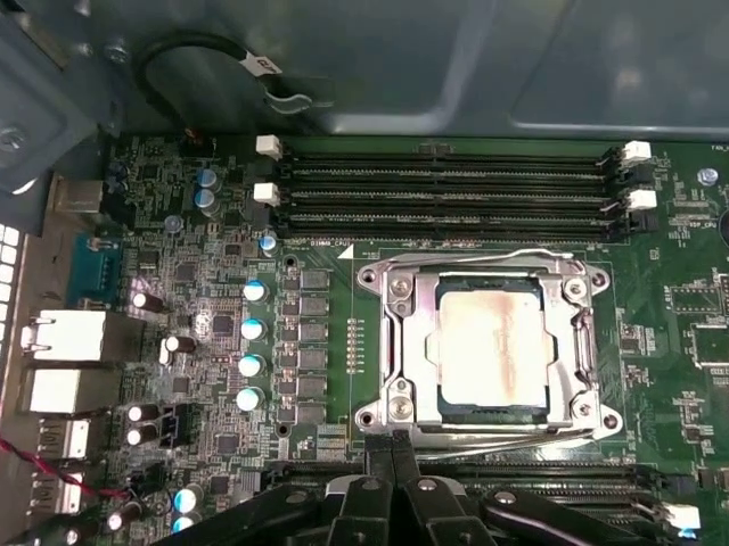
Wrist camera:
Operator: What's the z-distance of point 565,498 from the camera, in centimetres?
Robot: About 16.5 centimetres.
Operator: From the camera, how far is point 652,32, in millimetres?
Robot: About 137 millimetres.
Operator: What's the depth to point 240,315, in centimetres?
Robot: About 18.0 centimetres.
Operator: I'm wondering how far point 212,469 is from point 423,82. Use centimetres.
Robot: About 16.5 centimetres.
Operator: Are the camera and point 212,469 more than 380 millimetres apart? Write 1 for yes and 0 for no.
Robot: 0
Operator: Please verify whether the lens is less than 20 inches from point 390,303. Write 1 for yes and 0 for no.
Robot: 1
